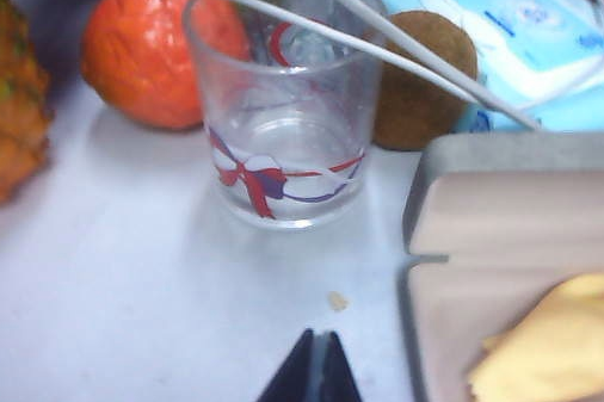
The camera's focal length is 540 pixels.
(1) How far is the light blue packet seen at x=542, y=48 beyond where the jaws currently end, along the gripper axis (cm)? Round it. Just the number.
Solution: 21
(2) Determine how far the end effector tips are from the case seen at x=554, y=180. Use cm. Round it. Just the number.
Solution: 11
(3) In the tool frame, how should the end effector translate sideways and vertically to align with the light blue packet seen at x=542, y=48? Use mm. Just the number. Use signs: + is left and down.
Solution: (-99, 29)
